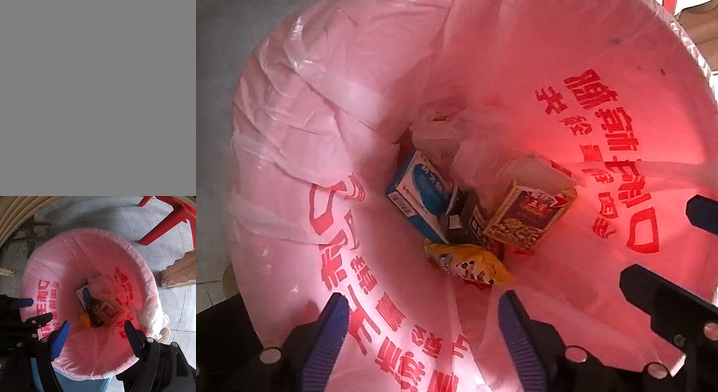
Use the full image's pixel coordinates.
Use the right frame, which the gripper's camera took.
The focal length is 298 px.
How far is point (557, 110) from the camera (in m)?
0.206
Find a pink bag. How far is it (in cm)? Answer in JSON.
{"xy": [522, 25], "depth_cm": 12.9}
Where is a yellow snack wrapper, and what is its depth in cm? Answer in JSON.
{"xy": [467, 265], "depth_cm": 27.2}
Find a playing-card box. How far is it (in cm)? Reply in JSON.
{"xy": [532, 211], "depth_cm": 27.0}
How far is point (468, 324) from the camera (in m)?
0.219
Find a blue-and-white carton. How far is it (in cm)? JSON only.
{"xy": [419, 194], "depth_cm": 29.5}
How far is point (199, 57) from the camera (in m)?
0.306
